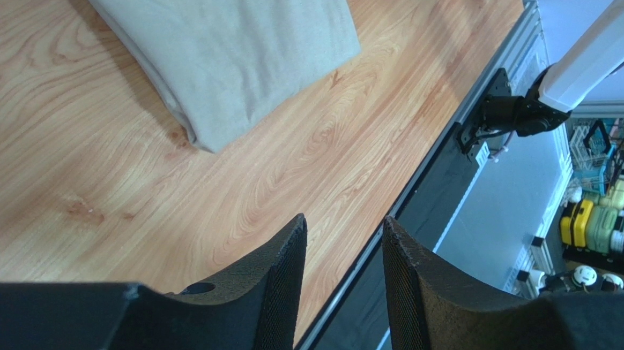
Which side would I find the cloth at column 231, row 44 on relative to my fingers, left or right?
left
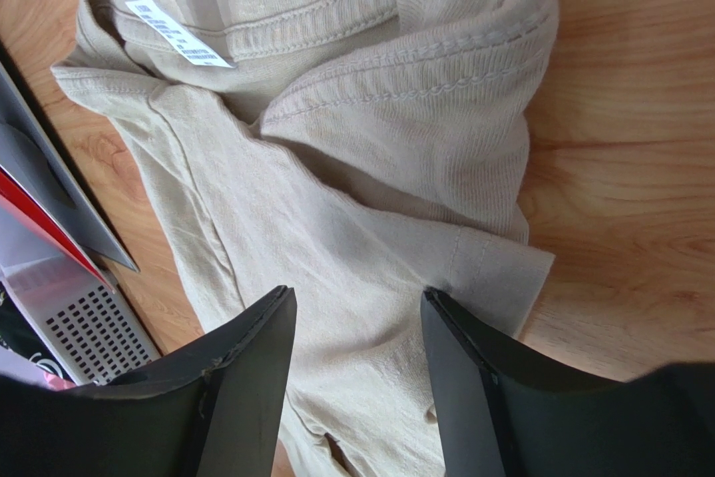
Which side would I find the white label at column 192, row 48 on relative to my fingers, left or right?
left
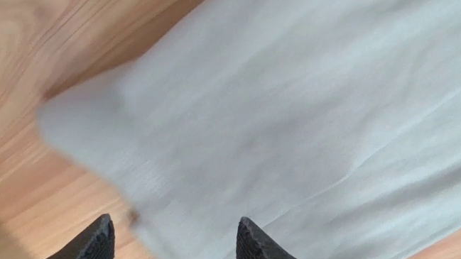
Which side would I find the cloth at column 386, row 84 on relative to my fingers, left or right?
right
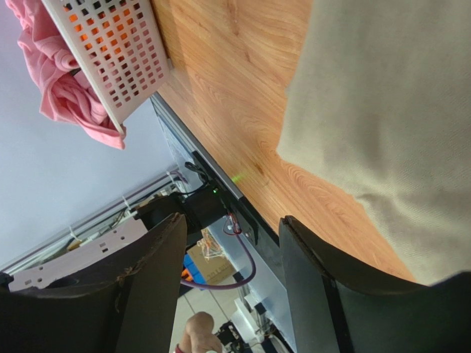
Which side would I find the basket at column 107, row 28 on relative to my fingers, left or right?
left
